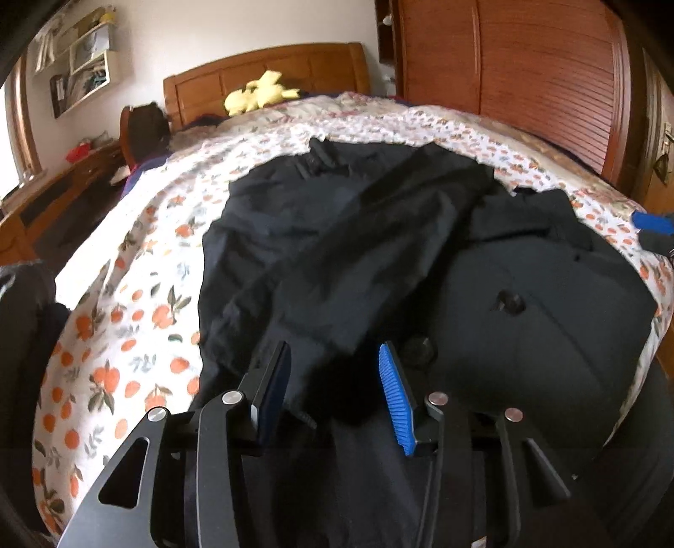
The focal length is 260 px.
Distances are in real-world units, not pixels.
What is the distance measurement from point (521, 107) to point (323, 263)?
111.5 centimetres

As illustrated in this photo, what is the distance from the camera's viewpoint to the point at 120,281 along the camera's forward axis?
278 millimetres

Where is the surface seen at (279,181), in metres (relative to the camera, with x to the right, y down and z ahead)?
(-0.094, -0.171, 0.405)

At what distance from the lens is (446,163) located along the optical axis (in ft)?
1.224

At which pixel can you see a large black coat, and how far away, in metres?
(378, 236), 0.223 metres

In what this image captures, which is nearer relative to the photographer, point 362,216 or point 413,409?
point 413,409

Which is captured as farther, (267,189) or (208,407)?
(267,189)

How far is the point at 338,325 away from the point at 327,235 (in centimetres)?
9.1

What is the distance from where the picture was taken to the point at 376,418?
0.132 meters

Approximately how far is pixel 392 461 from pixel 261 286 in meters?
0.152

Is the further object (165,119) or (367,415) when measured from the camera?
(165,119)

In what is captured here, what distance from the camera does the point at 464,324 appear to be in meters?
0.171

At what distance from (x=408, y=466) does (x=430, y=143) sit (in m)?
0.518

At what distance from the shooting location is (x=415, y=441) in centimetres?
6.2

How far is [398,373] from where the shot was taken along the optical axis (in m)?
0.093

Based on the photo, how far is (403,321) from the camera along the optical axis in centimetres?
17.3

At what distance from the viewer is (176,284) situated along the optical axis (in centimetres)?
26.4

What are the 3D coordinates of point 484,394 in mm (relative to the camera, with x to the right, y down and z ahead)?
(93, 69, 131)
